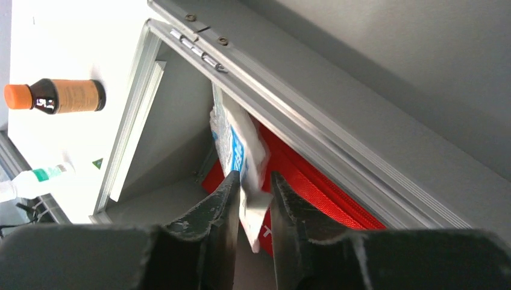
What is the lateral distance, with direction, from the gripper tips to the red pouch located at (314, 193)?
It comes to 4.1 cm right.

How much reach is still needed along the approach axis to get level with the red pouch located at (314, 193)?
About 0.5 cm, forward only.

